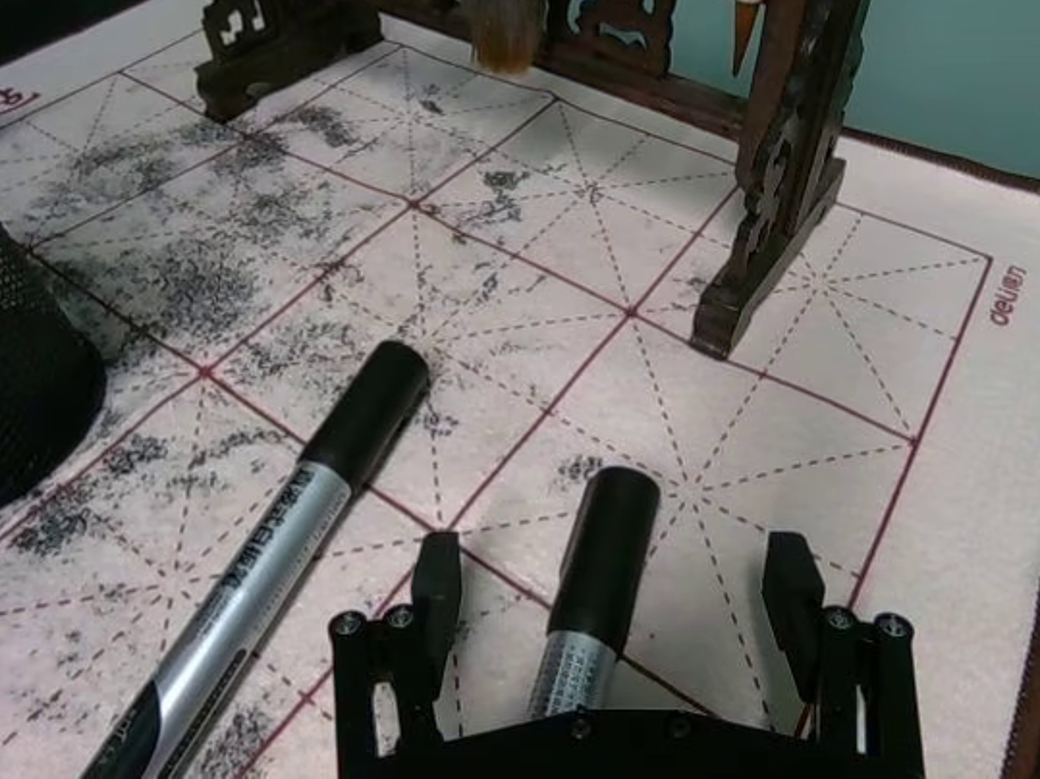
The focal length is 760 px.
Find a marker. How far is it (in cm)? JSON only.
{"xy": [155, 739], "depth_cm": 15.9}
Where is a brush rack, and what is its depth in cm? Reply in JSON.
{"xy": [271, 31], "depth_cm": 34.5}
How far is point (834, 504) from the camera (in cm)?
21.2
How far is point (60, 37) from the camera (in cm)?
39.8
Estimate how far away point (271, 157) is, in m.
0.32
